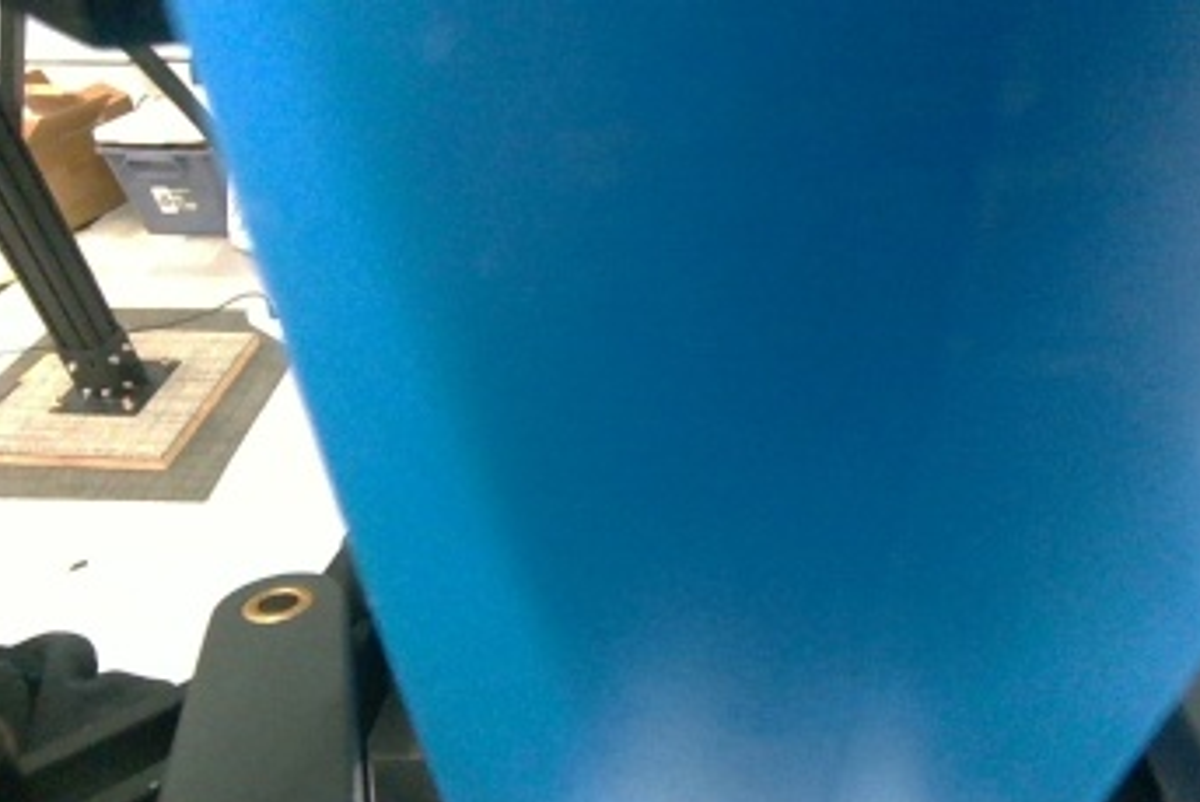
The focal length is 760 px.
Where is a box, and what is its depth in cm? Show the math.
Position in the image: (152, 145)
Opposite edges: (136, 113), (196, 232)
Apparent size = √((196 - 136)² + (232 - 113)²) = 133 px
True size ≈ 41.2 cm
Depth = focal length · true size / apparent size = 760 · 41.2 / 133 = 235.4 cm
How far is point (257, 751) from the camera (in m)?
0.064
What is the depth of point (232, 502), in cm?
135.1
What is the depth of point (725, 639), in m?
0.060
